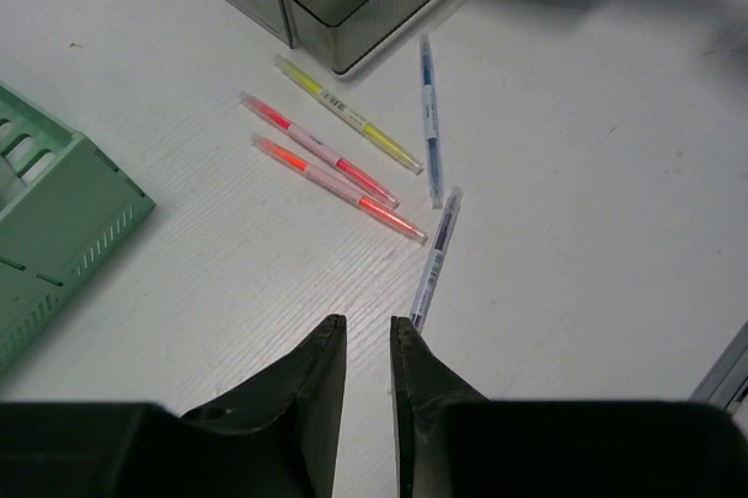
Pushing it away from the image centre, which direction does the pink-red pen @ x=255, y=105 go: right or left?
Left
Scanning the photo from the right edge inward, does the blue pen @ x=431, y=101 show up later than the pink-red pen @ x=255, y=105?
No
